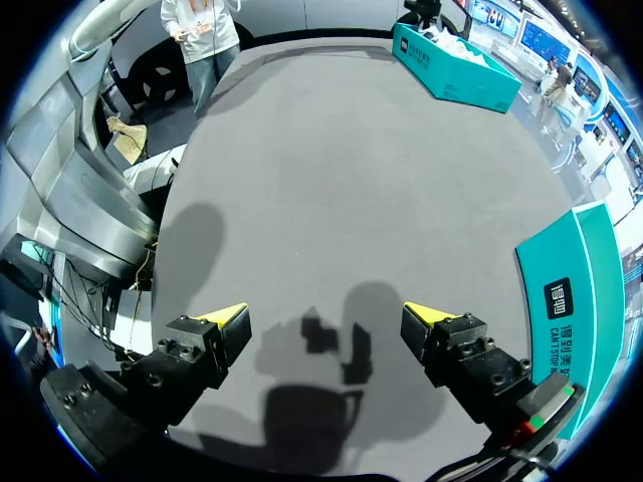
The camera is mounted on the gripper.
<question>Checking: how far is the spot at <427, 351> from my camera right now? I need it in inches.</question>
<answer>~3.0 in</answer>
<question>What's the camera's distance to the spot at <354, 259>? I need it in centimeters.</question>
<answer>~26.6 cm</answer>
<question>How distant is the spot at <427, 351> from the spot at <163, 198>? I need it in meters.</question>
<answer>~0.896 m</answer>
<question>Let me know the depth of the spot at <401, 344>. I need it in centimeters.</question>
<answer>~21.8 cm</answer>
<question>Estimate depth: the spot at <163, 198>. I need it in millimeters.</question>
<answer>~639 mm</answer>
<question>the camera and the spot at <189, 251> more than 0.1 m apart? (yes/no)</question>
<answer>yes</answer>
